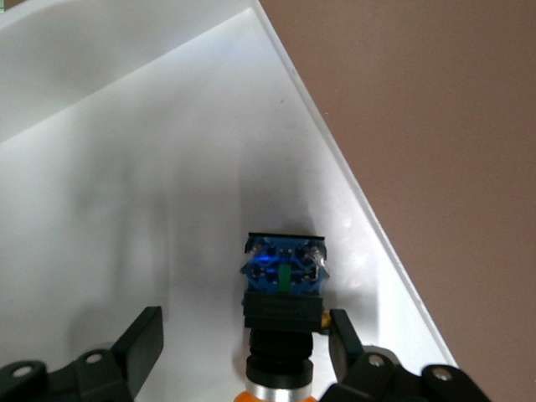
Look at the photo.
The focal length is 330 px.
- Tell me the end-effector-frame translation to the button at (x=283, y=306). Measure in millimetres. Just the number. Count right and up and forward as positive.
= 16, 20, -28
